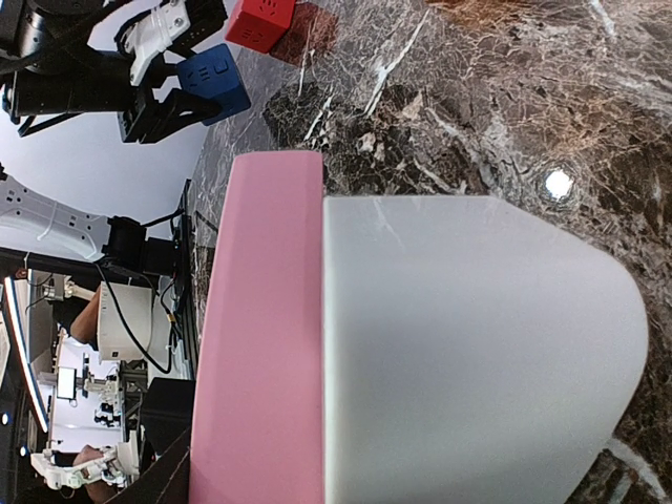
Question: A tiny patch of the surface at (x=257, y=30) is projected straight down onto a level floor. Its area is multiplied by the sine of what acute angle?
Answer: 1°

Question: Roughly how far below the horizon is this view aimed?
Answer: 33°

